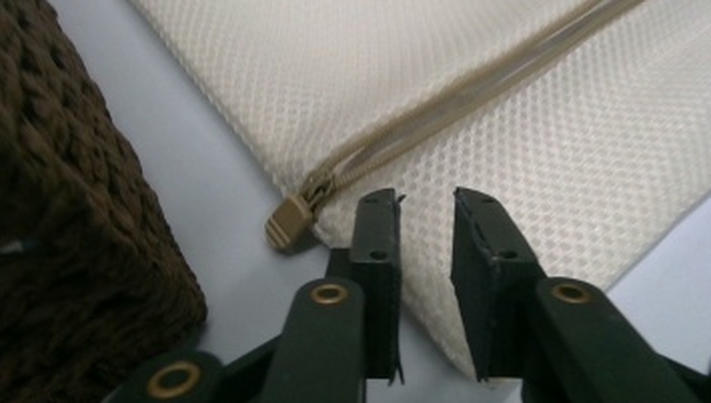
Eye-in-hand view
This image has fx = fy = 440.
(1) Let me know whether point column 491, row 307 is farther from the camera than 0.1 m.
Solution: no
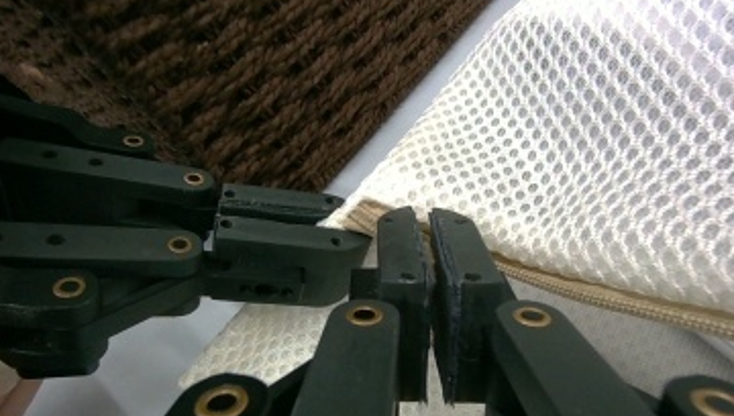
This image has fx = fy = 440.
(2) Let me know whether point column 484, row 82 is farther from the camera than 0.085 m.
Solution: yes
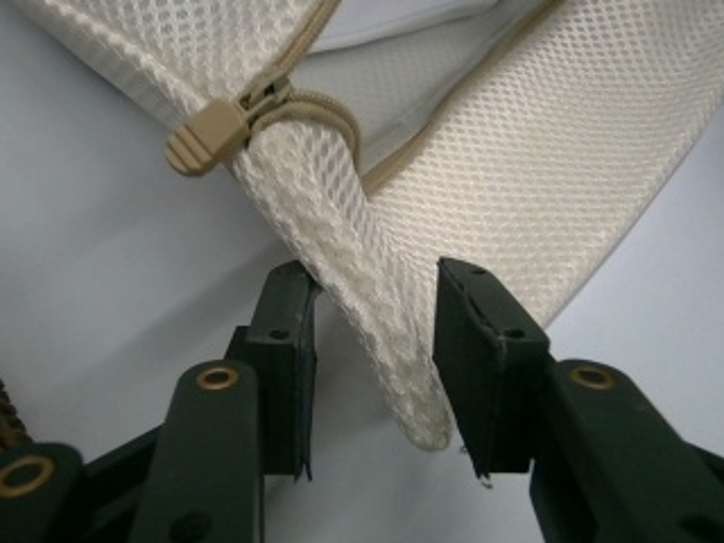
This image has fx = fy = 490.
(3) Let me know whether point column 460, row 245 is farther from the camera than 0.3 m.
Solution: no
